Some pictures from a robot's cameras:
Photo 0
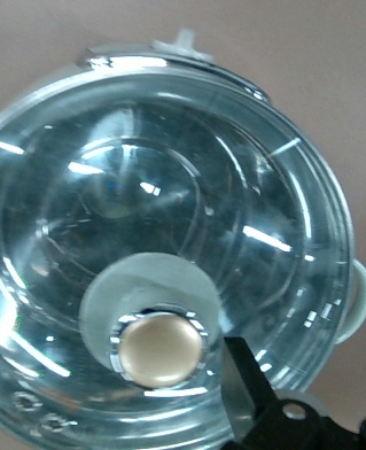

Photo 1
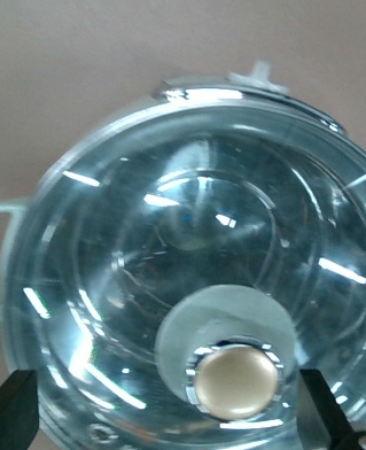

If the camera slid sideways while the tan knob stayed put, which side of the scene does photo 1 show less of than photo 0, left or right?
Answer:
Right.
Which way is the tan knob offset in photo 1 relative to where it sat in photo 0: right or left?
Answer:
Right.
